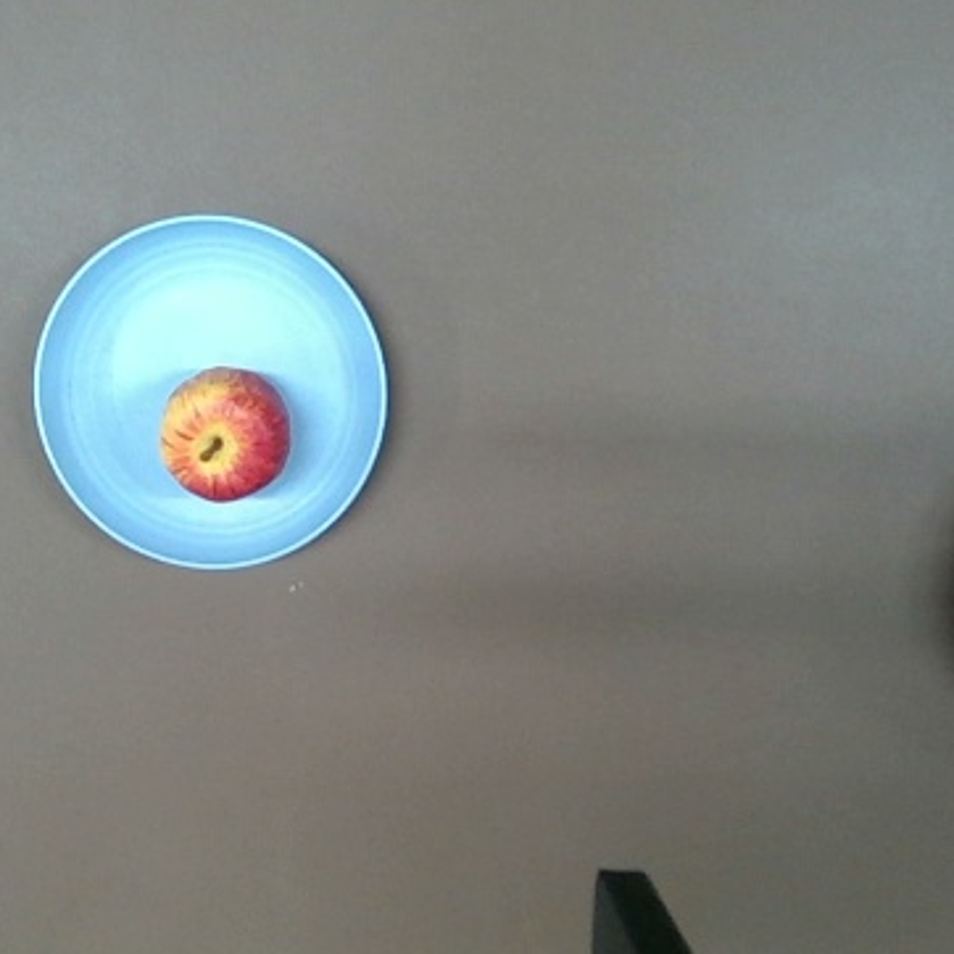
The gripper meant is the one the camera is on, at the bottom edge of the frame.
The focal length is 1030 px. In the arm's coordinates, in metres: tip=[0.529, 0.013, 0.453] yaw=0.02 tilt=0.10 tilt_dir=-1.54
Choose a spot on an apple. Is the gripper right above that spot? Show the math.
Apple: pixel (227, 430)
Spot straight below the gripper: (340, 512)
Offset right in the image ≈ -0.058 m
Offset up in the image ≈ 0.051 m
Image right, in the arm's axes = (cos(yaw), sin(yaw)) = (cos(0.02), sin(0.02)) = (1.000, 0.020)
Image up, in the arm's axes = (-sin(yaw), cos(yaw)) = (-0.020, 1.000)
Move = offset right × image right + offset up × image up = -0.058 × (1.000, 0.020) + 0.051 × (-0.020, 1.000) = (-0.059, 0.050) m
Goal = tip + move = (0.529, 0.013) + (-0.059, 0.050) = (0.470, 0.063) m
Distance to move = √((-0.059)² + 0.050²) = 0.077 m
Lined up (within 0.02 m)? 0.077 ≥ 0.02, so no
